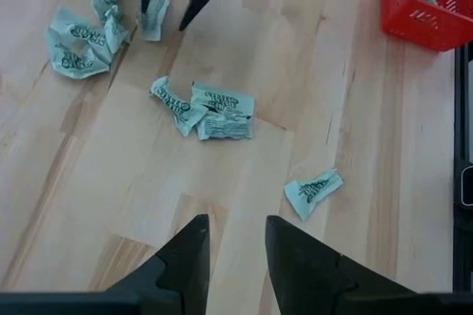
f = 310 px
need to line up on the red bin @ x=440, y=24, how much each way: right by 9.5 inches, up by 3.8 inches
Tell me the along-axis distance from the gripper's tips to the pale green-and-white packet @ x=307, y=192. 6.3 inches
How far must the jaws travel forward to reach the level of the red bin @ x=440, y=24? 10.8 inches
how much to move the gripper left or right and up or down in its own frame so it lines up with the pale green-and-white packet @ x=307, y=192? right by 3.0 inches, down by 2.2 inches
